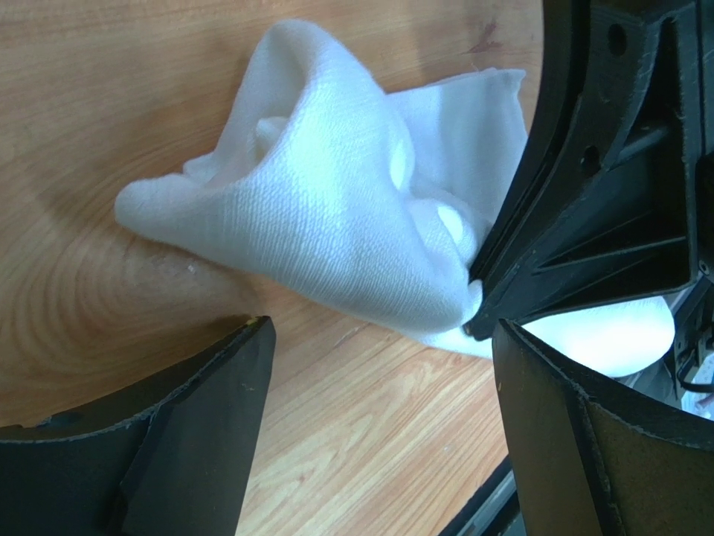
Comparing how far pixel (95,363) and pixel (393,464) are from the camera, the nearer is pixel (95,363).
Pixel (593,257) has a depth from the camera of 15.7 cm.
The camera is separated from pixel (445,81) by 19.2 cm.
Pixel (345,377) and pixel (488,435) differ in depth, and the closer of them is pixel (345,377).
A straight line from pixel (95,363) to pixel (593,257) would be 15.2 cm long.
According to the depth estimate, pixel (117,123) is 12.5 cm from the camera.
